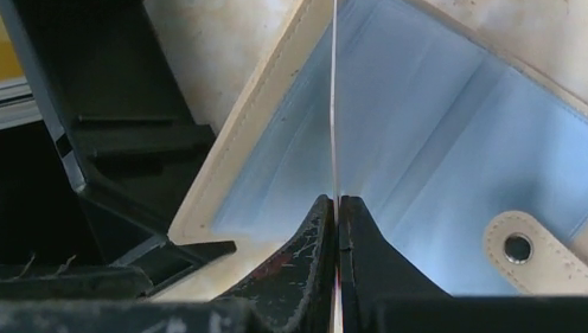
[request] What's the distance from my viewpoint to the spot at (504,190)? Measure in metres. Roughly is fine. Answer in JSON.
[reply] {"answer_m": 0.18}
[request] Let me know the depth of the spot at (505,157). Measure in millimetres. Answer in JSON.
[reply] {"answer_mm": 178}
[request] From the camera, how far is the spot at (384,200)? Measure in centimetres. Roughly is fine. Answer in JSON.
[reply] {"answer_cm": 20}
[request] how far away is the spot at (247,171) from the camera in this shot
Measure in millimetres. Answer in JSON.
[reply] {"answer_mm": 171}
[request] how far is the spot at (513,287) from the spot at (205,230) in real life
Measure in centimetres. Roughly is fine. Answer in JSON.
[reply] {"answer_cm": 11}
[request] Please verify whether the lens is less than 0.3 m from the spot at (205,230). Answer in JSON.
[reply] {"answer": true}
